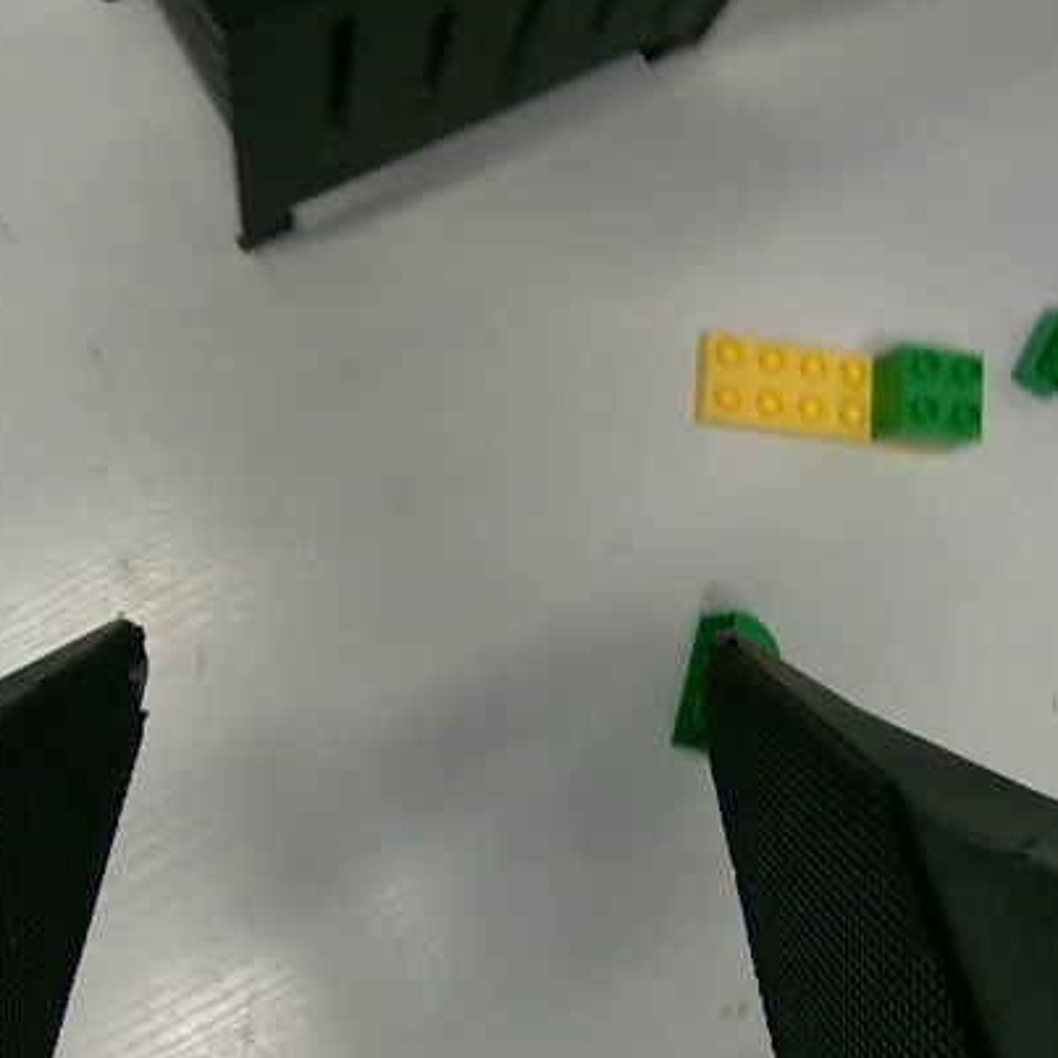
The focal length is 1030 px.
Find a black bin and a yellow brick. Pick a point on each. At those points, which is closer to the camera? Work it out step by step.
Black bin: at (355, 24), depth ≈ 25.0 cm
Yellow brick: at (760, 384), depth ≈ 36.7 cm
Compare the depths: 25.0 < 36.7
Answer: black bin
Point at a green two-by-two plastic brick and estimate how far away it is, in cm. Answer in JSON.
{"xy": [1046, 366], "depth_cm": 38.7}
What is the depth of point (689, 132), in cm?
38.3
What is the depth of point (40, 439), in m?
0.330
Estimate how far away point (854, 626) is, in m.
0.370
